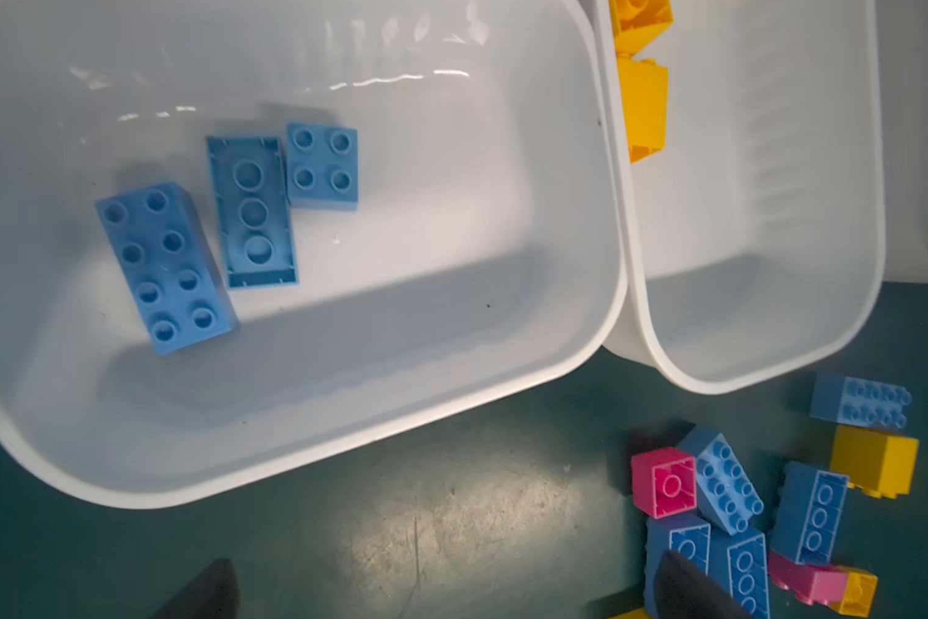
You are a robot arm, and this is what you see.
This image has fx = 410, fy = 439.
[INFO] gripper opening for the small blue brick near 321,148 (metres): 0.031
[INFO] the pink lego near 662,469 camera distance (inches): 10.2
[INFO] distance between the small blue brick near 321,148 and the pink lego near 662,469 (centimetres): 25.9
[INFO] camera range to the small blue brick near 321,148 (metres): 0.186
